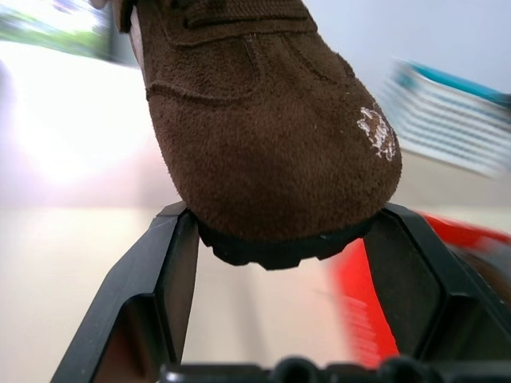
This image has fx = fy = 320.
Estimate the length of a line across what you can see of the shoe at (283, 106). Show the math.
Real size ≈ 5.8 cm
Endpoints: (161, 149), (359, 80)
Apparent size = √((359 − 161)² + (149 − 80)²) = 210 px
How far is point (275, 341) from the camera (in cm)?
21.8
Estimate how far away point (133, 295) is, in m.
0.061
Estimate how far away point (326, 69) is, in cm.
8.7
